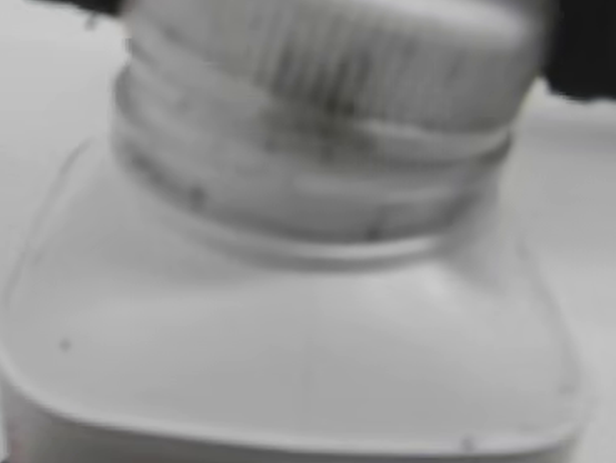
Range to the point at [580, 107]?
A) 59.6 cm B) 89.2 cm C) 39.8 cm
C

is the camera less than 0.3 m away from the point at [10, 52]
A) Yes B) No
B

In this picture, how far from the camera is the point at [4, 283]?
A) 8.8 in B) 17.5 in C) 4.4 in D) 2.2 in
A

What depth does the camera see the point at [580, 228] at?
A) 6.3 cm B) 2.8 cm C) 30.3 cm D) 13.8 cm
C

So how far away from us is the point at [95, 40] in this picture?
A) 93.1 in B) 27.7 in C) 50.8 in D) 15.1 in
D

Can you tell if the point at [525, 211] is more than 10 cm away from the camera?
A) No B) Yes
B

